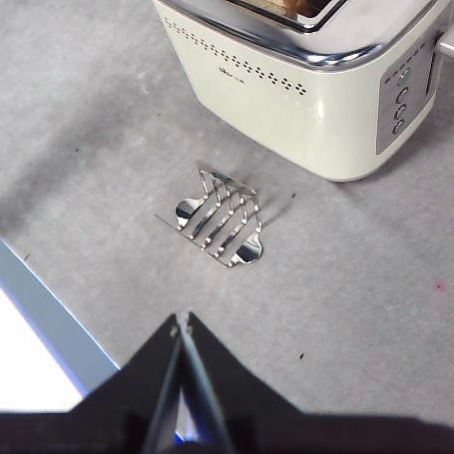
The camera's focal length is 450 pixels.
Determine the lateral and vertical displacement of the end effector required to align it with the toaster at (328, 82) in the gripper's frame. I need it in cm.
right by 10.3, then up by 5.9
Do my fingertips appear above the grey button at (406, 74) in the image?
nope
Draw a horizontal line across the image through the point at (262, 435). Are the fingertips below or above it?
above
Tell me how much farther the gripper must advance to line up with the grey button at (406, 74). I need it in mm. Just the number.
255
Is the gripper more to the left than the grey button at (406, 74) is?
yep
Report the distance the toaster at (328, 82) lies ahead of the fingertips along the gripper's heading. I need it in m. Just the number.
0.233
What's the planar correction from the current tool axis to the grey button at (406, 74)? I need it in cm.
right by 16.7, then up by 6.4
